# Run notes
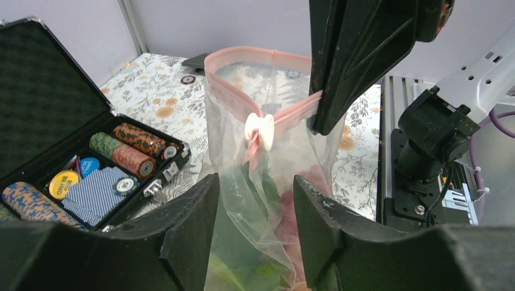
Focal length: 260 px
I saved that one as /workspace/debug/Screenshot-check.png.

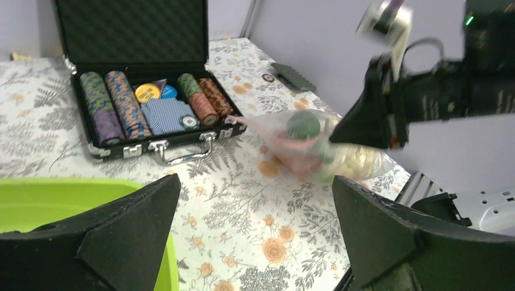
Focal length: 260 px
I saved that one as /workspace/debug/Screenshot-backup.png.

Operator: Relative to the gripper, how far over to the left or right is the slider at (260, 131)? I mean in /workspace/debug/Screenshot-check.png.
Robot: right: 0.3 cm
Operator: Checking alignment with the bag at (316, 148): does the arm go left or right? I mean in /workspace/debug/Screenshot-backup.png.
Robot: right
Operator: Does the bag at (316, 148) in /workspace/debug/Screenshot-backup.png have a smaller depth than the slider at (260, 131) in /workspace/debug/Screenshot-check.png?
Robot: no
